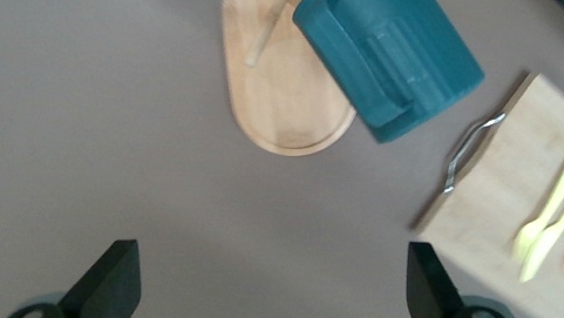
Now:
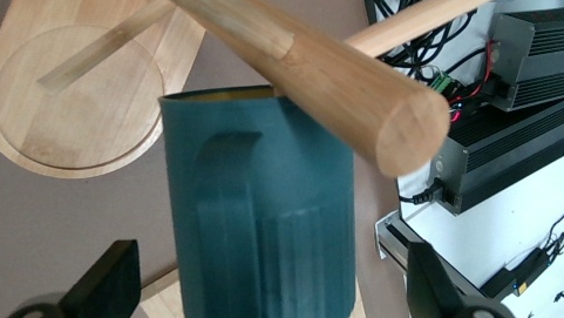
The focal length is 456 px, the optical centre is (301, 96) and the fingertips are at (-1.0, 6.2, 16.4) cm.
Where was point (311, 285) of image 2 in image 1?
[423, 67]
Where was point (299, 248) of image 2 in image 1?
[399, 45]
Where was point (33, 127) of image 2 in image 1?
[276, 125]
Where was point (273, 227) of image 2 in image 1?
[374, 39]
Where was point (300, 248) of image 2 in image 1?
[400, 45]
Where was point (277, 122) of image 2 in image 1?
out of view
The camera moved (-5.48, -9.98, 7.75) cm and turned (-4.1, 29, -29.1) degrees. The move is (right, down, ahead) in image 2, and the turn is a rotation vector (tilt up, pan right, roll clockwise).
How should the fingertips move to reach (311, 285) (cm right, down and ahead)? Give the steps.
Same point in image 1: (423, 67)
Lens distortion: small
Corrected for the turn = (423, 67) rotated by (4.1, -29, 29.1) degrees = (204, 40)
Parallax in y = 40 - 285 = -245 px
Pixels from centre = 40 - 96 = -56 px
Depth = (focal length · move down - pixels from centre · move ahead) / parallax = (456 · (-9.98) - (-56) · 7.75) / (-245) = (-4550.88 - (-434)) / (-245) = -4116.88 / (-245) = 16.8 cm
Right of the camera = (x - centre x) · depth / focal length = (311 - 301) · 16.8 / 456 = 0.4 cm
Down from the camera = (y - centre y) · depth / focal length = (285 - 96) · 16.8 / 456 = 7.0 cm
Offset = (right, down, depth) - fingertips = (0.4, 7.0, 16.8) - (-1.0, 6.2, 16.4) = (1.4, 0.8, 0.4) cm
If I closed now, would that point be between the fingertips? yes
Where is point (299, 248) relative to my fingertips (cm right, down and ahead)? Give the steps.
Same point in image 1: (399, 45)
Lens distortion: small
Corrected for the turn = (399, 45) rotated by (4.1, -29, 29.1) degrees = (194, 8)
Parallax in y = 8 - 248 = -240 px
Pixels from centre = 8 - 96 = -88 px
Depth = (focal length · move down - pixels from centre · move ahead) / parallax = (456 · (-9.98) - (-88) · 7.75) / (-240) = (-4550.88 - (-682)) / (-240) = -3868.88 / (-240) = 16.1 cm
Right of the camera = (x - centre x) · depth / focal length = (299 - 301) · 16.1 / 456 = -0.1 cm
Down from the camera = (y - centre y) · depth / focal length = (248 - 96) · 16.1 / 456 = 5.4 cm
Offset = (right, down, depth) - fingertips = (-0.1, 5.4, 16.1) - (-1.0, 6.2, 16.4) = (0.9, -0.8, -0.3) cm
If I closed now, would that point be between the fingertips? yes
